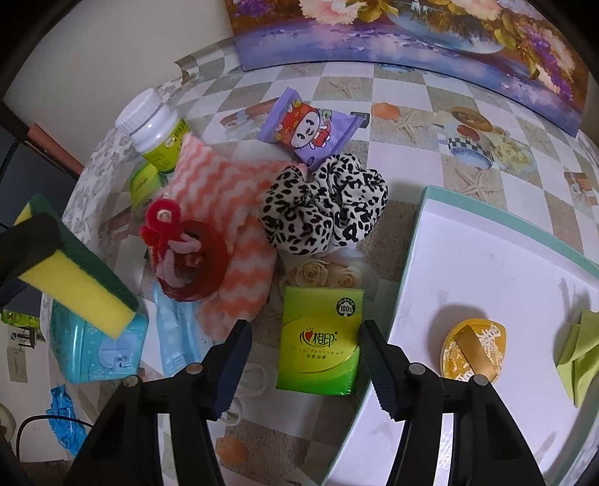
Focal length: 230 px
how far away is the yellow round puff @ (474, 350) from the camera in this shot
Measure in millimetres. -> about 100 millimetres
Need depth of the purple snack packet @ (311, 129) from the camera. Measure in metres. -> about 0.154 metres
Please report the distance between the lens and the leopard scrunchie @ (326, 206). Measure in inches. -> about 5.5 inches
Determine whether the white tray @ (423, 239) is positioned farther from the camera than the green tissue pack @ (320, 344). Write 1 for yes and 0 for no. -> 1
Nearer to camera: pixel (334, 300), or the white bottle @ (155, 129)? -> pixel (334, 300)
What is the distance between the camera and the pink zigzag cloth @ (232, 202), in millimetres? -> about 138 millimetres
